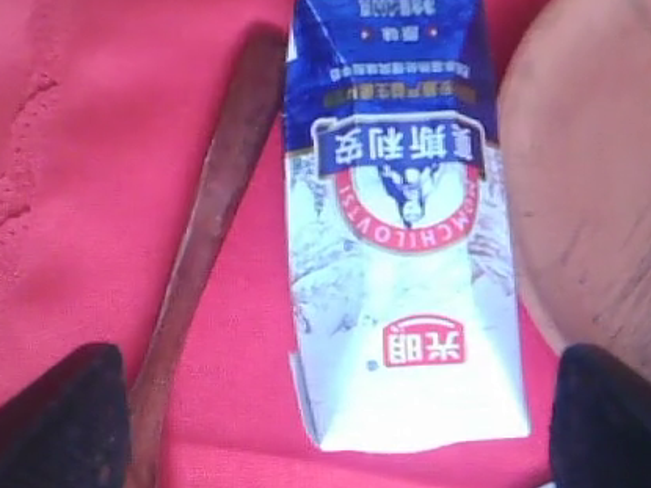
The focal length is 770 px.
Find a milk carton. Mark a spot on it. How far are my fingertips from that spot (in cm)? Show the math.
Where the fingertips would meet: pixel (347, 402), depth ≈ 12.0 cm
Milk carton: pixel (405, 363), depth ≈ 15.6 cm
Forward = object depth - fingertip depth = 15.6 - 12.0 = 3.6 cm
Right of the fingertips ≈ 1.2 cm
Down from the fingertips ≈ 0.2 cm
Straight-line distance = √(forward² + right² + down²) = √(3.6² + 1.2² + 0.2²) = 3.8 cm
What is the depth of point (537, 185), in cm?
20.7
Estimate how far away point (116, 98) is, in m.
0.21
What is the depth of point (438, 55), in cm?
17.3
